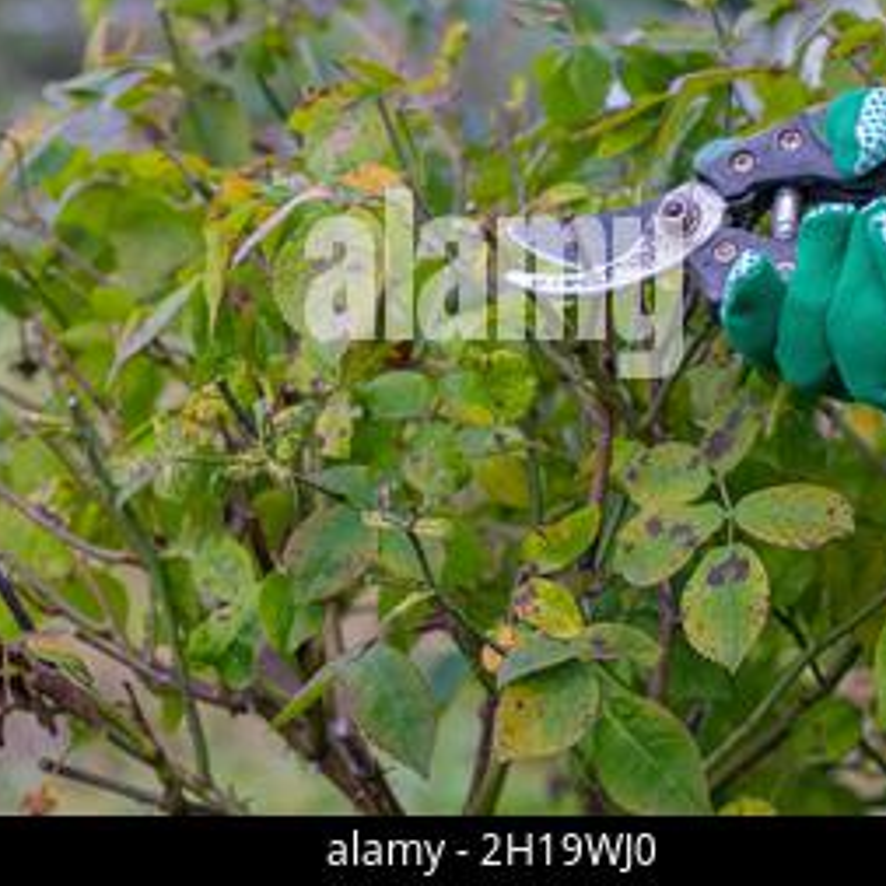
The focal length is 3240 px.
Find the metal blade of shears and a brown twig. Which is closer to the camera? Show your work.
Metal blade of shears: pixel (625, 246), depth ≈ 108.0 cm
Brown twig: pixel (15, 499), depth ≈ 120.9 cm
Compare the depths: 108.0 < 120.9
Closer: metal blade of shears
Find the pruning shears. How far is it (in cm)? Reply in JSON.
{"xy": [807, 173], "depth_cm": 106.6}
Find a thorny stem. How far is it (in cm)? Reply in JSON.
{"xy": [155, 583], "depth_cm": 120.2}
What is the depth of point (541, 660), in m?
1.05
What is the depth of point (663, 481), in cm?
109.9
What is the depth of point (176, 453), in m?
1.11
